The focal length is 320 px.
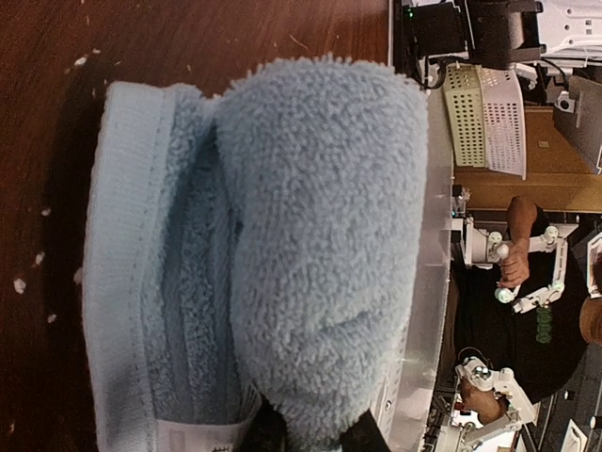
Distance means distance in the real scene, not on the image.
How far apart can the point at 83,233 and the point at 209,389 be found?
4.8cm

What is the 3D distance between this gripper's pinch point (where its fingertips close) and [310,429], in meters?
0.030

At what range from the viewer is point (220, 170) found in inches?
2.80

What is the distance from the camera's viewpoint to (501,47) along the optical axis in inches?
9.47

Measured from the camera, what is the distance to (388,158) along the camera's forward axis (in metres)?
0.062

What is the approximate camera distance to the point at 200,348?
0.070 metres

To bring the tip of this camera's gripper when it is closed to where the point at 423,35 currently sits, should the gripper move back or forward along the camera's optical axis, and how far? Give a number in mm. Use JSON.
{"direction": "forward", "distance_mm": 191}

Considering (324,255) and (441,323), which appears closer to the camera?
(324,255)

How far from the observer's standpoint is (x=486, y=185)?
2347mm

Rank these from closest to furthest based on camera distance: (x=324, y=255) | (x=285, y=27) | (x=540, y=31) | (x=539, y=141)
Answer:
(x=324, y=255), (x=285, y=27), (x=540, y=31), (x=539, y=141)

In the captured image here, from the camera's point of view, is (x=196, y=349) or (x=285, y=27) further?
(x=285, y=27)

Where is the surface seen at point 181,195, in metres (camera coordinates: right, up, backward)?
(-0.028, 0.009, -0.065)

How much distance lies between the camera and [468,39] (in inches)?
10.23

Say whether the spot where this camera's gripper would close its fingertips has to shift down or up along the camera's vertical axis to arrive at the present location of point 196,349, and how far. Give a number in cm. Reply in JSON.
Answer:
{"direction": "up", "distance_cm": 2.6}

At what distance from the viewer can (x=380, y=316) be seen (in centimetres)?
6.6

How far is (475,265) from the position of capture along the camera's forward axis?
899mm

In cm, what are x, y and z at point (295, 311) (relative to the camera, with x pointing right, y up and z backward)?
(-0.3, -1.5, -6.1)

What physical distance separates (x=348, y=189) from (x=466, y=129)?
0.725 metres

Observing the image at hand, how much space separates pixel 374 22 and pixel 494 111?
486 millimetres

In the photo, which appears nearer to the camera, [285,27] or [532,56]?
[285,27]

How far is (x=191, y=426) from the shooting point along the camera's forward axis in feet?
0.220

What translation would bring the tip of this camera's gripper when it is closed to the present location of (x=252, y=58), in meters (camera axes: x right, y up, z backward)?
(-0.022, 0.118, -0.010)

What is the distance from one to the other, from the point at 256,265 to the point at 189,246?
0.018 m

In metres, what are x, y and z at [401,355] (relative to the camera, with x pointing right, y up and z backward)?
(0.095, -0.124, -0.303)

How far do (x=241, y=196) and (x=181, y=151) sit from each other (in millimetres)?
17

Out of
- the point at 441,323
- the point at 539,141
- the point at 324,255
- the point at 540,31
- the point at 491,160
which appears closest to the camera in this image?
the point at 324,255
